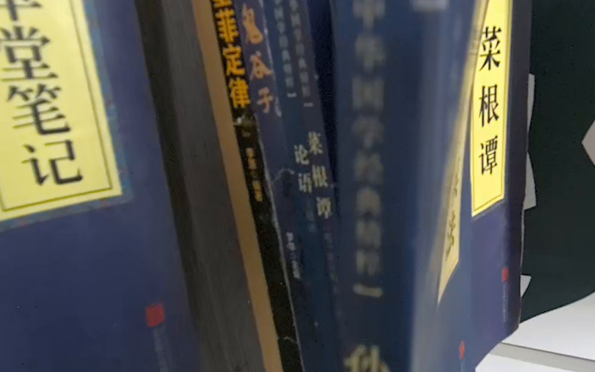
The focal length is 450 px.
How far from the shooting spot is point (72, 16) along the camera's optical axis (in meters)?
0.134

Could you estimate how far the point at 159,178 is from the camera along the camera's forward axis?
15.4 cm

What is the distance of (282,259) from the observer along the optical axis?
0.526 feet

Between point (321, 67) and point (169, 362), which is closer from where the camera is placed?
point (321, 67)

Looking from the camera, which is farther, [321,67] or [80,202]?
[80,202]

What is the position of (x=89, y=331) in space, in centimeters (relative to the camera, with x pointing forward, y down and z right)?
(15.3, 4.2, -6.1)

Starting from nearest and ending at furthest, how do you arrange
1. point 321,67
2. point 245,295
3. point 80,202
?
point 321,67
point 80,202
point 245,295

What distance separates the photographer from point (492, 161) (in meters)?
0.195

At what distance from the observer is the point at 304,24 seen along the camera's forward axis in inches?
4.72

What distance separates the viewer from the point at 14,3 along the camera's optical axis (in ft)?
0.423

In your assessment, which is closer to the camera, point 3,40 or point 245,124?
point 3,40

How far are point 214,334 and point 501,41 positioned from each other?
172 mm

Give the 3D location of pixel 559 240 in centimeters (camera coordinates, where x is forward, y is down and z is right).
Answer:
(35.7, 4.5, 22.9)

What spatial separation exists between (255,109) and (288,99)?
0.060 ft

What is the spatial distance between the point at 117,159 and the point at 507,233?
0.174 m

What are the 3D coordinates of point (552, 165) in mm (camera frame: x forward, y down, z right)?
(346, -17, 215)

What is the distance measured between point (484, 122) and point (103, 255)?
14.8cm

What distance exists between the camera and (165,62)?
186mm

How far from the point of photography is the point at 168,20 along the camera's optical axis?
186 millimetres

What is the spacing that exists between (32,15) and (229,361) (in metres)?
0.144

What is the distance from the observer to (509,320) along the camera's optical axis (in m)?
0.226

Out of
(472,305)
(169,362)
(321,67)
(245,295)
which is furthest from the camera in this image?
(245,295)
